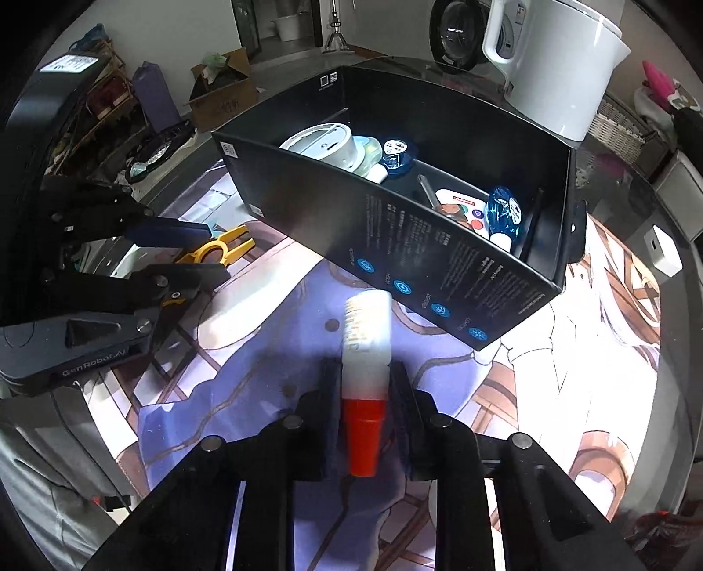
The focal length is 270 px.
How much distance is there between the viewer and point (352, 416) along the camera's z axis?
10.7cm

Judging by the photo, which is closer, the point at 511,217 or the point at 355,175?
the point at 355,175

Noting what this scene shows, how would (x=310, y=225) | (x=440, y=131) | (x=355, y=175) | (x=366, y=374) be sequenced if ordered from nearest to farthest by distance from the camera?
(x=355, y=175), (x=366, y=374), (x=310, y=225), (x=440, y=131)

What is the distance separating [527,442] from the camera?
0.210 feet

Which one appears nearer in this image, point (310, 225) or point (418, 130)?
point (310, 225)

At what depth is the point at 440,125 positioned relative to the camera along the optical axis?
15.0cm

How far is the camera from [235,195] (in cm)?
18.2

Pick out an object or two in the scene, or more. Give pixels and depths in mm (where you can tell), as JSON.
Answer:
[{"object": "white kettle", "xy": [563, 56]}, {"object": "small white block", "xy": [665, 251]}, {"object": "red cap", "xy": [363, 435], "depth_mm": 105}]

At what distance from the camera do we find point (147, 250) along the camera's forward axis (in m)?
0.165

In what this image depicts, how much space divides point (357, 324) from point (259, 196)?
0.092 meters

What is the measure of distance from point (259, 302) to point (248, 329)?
0.055ft

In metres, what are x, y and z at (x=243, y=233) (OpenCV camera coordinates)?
(-0.082, -0.048, 0.165)

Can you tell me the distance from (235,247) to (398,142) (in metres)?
0.137

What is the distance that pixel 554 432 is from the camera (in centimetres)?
11.2

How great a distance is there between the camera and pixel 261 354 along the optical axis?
0.439 ft

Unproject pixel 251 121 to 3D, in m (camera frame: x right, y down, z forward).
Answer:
(-0.066, -0.107, 0.121)

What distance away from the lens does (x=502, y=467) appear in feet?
0.209

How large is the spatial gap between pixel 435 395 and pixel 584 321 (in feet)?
0.391
